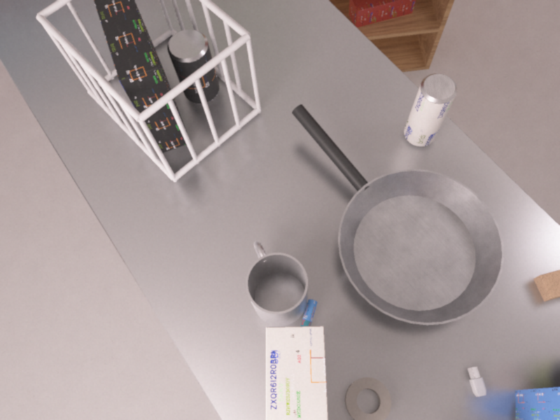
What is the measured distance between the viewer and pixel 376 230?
76.6cm

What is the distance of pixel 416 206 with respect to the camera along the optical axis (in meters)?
0.777

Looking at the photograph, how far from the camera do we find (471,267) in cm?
73.7

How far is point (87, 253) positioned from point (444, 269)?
1254 mm

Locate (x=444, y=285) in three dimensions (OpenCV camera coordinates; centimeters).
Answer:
(24.8, 11.3, 72.8)

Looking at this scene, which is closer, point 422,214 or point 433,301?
point 433,301

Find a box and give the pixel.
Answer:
(139, 68)

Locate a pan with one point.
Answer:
[414, 240]

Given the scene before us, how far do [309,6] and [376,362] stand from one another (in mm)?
672

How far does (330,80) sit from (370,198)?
251mm

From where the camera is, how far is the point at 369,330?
28.07 inches

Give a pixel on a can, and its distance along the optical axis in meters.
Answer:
(189, 59), 0.763 meters

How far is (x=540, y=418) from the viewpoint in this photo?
23.23 inches

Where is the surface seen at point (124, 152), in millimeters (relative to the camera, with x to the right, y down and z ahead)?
(-271, -99, 844)

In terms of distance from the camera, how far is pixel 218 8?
0.703 meters

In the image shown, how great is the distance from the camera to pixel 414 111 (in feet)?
2.482

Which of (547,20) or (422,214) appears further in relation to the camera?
(547,20)

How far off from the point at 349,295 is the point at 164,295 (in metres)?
0.283

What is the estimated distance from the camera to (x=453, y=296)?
2.368ft

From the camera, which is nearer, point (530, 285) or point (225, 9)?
point (530, 285)
